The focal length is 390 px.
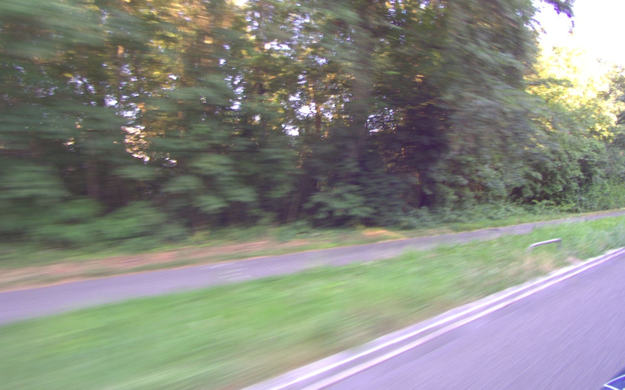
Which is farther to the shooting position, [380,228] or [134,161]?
[380,228]

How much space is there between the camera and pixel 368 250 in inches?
370

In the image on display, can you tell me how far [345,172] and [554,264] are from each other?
778cm

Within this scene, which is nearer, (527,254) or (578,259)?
(527,254)

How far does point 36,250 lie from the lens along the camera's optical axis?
753cm

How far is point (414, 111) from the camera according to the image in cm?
1371

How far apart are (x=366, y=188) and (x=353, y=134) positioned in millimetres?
1758

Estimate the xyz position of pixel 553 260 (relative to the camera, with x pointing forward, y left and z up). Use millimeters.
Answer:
(7561, -4599, -1203)

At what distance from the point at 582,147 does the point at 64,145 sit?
29.3 metres

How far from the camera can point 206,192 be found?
944 centimetres

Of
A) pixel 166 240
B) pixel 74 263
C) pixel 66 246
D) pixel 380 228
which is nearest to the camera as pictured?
pixel 74 263

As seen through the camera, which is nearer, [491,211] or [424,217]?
[424,217]

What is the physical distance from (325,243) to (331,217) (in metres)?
2.82

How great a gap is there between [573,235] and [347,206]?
6.20m

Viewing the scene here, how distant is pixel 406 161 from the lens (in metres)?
15.6

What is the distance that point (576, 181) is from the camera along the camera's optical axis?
25643mm

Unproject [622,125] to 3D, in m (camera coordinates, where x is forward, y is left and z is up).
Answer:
(30.71, -24.02, 5.24)

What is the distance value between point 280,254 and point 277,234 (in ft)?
6.05

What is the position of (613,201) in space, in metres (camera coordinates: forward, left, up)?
(31.07, -23.55, -0.51)

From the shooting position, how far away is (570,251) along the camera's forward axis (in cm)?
867

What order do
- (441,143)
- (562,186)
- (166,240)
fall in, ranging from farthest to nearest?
(562,186) > (441,143) > (166,240)

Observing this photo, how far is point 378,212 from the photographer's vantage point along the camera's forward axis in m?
13.1

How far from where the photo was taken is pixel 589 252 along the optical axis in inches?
341
